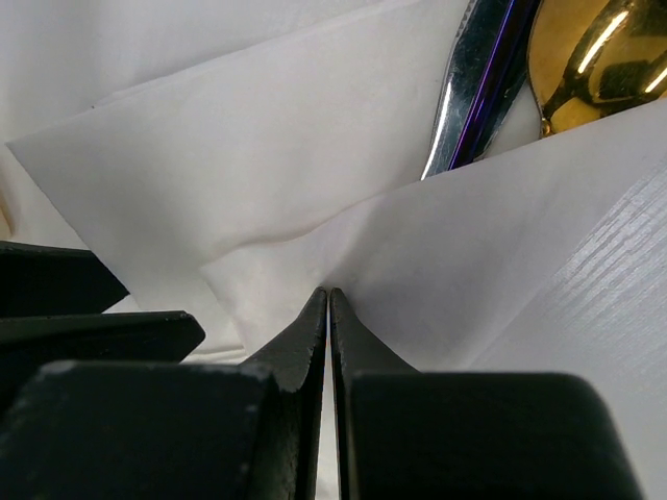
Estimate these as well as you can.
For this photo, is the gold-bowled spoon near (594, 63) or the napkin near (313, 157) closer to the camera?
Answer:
The gold-bowled spoon, by the look of it.
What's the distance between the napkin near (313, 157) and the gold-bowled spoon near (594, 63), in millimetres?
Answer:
~79 millimetres
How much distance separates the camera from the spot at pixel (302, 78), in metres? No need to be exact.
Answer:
Its depth is about 0.13 metres.
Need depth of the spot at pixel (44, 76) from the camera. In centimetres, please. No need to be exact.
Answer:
The camera is 17 centimetres from the spot at pixel (44, 76).
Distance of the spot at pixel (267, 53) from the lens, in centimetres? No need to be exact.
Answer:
Around 13 centimetres.
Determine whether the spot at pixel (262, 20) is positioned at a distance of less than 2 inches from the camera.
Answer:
no
